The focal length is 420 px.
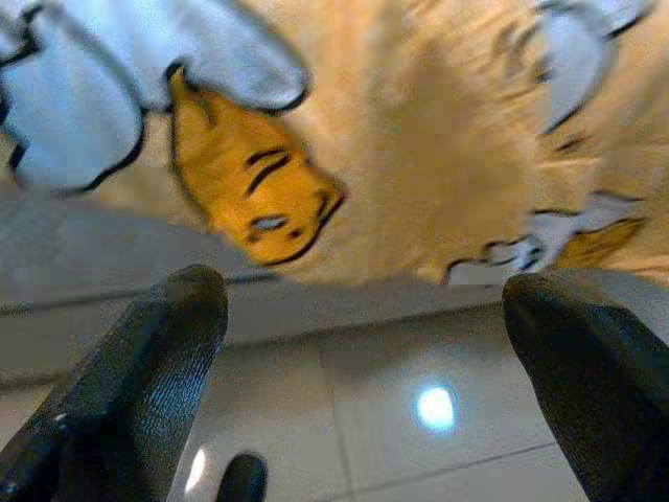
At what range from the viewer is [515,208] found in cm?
37.3

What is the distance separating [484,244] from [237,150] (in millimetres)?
253

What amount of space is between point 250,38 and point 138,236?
0.226 meters

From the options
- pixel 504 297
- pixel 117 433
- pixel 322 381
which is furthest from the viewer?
pixel 322 381

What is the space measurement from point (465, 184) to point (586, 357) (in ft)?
0.992

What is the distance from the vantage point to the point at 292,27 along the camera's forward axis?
259 millimetres

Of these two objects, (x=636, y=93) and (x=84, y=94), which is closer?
(x=84, y=94)

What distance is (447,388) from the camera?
2.387 ft

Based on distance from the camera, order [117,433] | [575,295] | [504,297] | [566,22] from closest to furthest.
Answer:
[117,433] < [575,295] < [504,297] < [566,22]

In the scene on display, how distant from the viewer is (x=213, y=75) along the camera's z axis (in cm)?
26.9

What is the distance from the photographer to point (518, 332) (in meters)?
0.096

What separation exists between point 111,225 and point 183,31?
19.7 centimetres

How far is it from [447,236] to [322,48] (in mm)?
221

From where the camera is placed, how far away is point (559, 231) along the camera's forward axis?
43.9 centimetres

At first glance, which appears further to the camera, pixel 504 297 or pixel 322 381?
pixel 322 381

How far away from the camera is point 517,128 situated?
12.70 inches

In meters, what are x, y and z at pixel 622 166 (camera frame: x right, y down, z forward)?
(0.285, -0.080, 0.417)

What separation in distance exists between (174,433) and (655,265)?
0.688 meters

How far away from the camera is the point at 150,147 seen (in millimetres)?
289

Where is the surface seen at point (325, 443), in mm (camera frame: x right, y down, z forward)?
(-14, 305, 654)

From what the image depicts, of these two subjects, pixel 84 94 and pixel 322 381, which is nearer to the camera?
pixel 84 94

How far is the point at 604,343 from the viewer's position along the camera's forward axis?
0.222ft

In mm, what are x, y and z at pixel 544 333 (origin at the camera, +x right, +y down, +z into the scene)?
(42, 17, 85)
